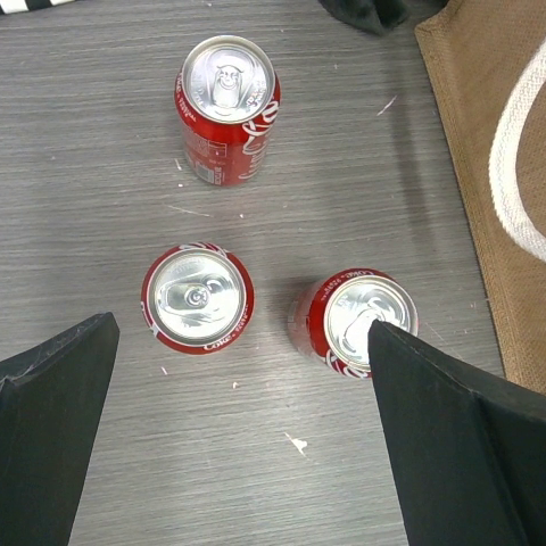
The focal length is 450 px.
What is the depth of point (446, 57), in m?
0.375
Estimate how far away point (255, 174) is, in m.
0.370
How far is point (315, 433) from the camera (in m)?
0.353
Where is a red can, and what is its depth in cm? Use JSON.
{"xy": [226, 88], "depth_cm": 25.4}
